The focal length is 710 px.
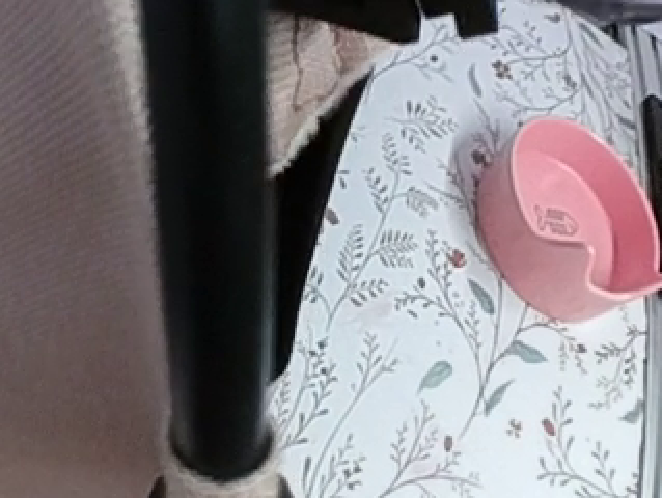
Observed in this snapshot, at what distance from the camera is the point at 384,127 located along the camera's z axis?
41.8cm

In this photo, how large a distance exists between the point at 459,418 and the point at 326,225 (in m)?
0.12

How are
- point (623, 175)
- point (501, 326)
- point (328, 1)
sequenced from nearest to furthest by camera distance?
point (328, 1)
point (501, 326)
point (623, 175)

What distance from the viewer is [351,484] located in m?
0.31

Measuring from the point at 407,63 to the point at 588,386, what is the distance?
0.770 feet

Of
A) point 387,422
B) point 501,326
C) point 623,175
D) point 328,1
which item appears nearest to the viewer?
point 328,1

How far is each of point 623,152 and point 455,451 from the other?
306 millimetres

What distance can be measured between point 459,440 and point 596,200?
0.688 feet

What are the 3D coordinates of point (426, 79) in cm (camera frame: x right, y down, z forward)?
(6.4, -11.0, 45.6)

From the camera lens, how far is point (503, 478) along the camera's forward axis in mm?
347

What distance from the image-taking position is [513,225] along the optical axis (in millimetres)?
389

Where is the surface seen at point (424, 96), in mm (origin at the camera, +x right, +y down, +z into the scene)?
(61, -97, 448)

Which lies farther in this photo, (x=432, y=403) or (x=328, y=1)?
(x=432, y=403)

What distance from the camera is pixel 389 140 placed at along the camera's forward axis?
41.5 centimetres

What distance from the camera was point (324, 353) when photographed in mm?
332

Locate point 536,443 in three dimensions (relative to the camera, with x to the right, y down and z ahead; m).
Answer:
(0.112, 0.106, 0.366)

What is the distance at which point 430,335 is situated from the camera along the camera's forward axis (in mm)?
365

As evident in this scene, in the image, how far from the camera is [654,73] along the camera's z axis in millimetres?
624

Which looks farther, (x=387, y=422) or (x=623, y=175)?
(x=623, y=175)

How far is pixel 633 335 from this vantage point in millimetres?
440

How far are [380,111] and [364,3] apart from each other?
0.647 feet

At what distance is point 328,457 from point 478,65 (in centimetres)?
30.7

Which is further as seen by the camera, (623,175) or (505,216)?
(623,175)
